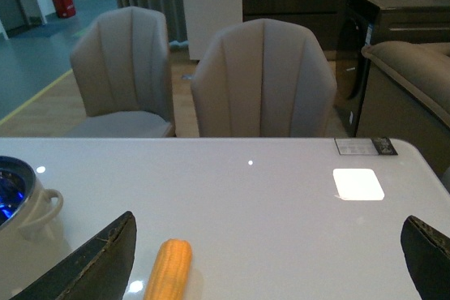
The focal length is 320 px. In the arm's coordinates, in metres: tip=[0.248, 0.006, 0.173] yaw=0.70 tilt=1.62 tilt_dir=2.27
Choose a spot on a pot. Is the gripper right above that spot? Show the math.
Pot: pixel (23, 228)
Where the gripper would land: below the image
Gap right in the image ~ -0.286 m
Gap up in the image ~ 0.232 m
Image right, in the arm's axes = (cos(yaw), sin(yaw)) = (cos(0.70), sin(0.70)) = (0.765, 0.644)
Image up, in the arm's axes = (-sin(yaw), cos(yaw)) = (-0.644, 0.765)
Move = gap right * image right + gap up * image up = -0.286 * (0.765, 0.644) + 0.232 * (-0.644, 0.765) = (-0.368, -0.007) m
New position = tip + move = (0.248, 0.006) + (-0.368, -0.007) = (-0.120, -0.001) m
Length of the move = sqrt((-0.368)**2 + (-0.007)**2) = 0.368 m
Lined up (within 0.02 m)? 0.368 >= 0.02, so no
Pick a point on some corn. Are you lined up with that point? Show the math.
Corn: pixel (169, 276)
Where the gripper would land: below the image
Gap right in the image ~ -0.112 m
Gap up in the image ~ 0.221 m
Image right, in the arm's axes = (cos(yaw), sin(yaw)) = (cos(0.70), sin(0.70)) = (0.765, 0.644)
Image up, in the arm's axes = (-sin(yaw), cos(yaw)) = (-0.644, 0.765)
Move = gap right * image right + gap up * image up = -0.112 * (0.765, 0.644) + 0.221 * (-0.644, 0.765) = (-0.228, 0.097) m
New position = tip + move = (0.248, 0.006) + (-0.228, 0.097) = (0.020, 0.103) m
Length of the move = sqrt((-0.228)**2 + 0.097**2) = 0.248 m
Lined up (within 0.02 m)? 0.248 >= 0.02, so no
